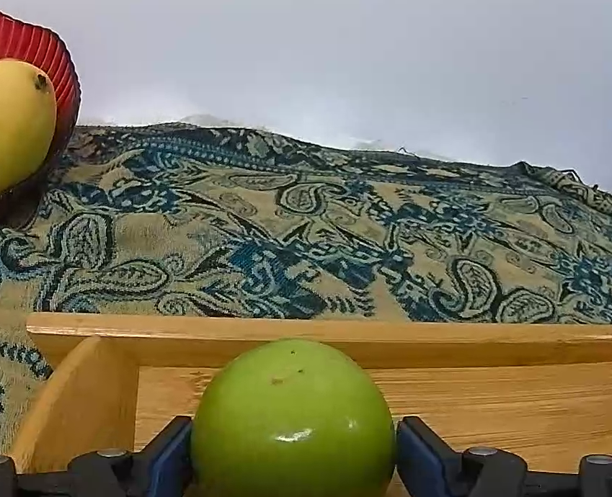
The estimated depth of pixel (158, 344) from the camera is 19 cm.
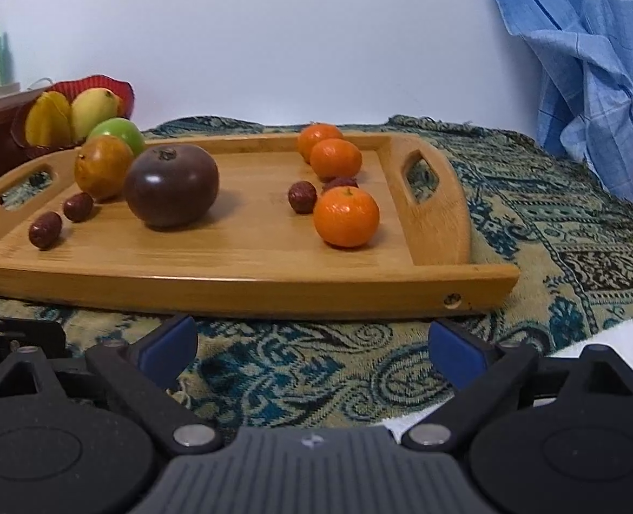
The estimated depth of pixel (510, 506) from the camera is 4 cm.
